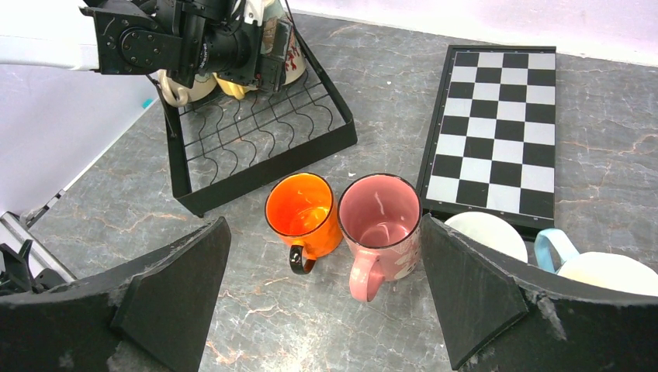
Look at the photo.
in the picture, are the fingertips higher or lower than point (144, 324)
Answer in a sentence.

In the picture, the fingertips appear higher than point (144, 324).

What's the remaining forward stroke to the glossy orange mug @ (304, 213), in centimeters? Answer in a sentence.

To be level with the glossy orange mug @ (304, 213), the gripper must still advance 19.4cm.

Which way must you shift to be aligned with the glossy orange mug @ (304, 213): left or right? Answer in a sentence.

From the hand's current position, the glossy orange mug @ (304, 213) is to the left.

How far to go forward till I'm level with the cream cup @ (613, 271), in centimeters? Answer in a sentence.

The axial distance from the jaws to the cream cup @ (613, 271) is 3.7cm.

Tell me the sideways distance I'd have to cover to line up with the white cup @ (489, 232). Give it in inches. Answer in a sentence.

The left/right displacement of the white cup @ (489, 232) relative to the tool tip is 6.4in to the right.

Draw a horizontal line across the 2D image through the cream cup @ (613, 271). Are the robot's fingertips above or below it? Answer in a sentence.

The robot's fingertips appear above the cream cup @ (613, 271) in the 2D image.

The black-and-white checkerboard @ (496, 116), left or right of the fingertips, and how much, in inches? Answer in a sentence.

To line the gripper up with the black-and-white checkerboard @ (496, 116), it needs to move 9.4in to the right.

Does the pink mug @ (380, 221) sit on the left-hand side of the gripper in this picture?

Nope.

